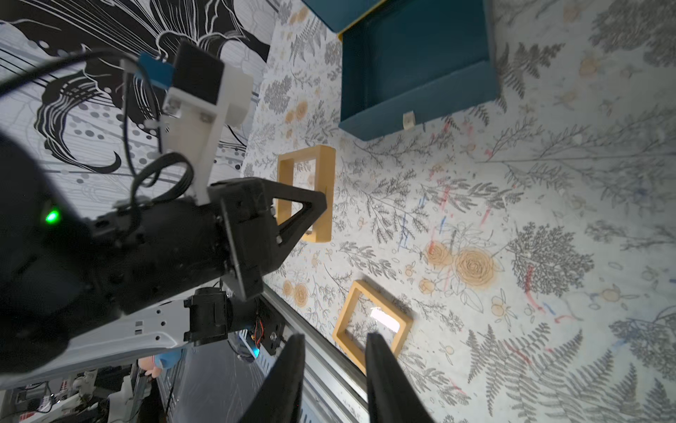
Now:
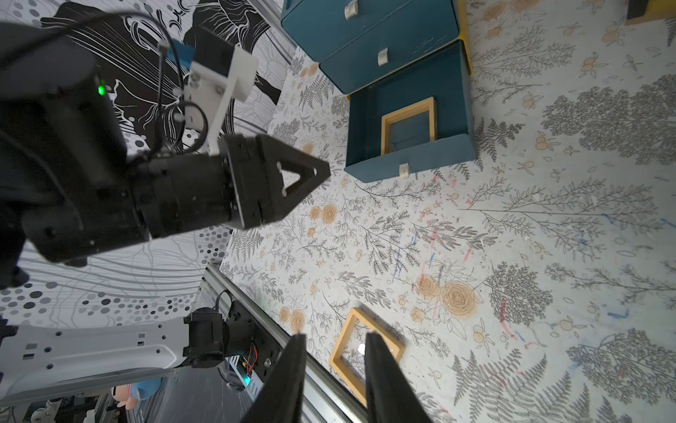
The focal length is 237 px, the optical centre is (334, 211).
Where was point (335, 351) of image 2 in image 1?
[339, 326]
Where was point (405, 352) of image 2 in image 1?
[413, 326]
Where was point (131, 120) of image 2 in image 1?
[107, 91]
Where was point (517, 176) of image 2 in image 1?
[552, 114]
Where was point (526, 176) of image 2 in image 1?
[565, 112]
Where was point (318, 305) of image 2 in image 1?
[320, 278]
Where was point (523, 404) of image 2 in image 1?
[550, 384]
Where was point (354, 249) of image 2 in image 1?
[355, 217]
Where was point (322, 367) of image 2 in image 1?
[327, 340]
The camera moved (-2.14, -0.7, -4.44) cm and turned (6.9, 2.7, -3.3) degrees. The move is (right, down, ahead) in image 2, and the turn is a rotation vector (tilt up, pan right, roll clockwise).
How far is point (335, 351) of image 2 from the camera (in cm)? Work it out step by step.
In image 1: (339, 326)
Lens distortion: small, but non-square pixels can throw off triangulation
Depth: about 37.1 cm
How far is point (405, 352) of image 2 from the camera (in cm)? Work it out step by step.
In image 1: (413, 326)
Lens distortion: small, but non-square pixels can throw off triangulation
Depth: about 32.4 cm
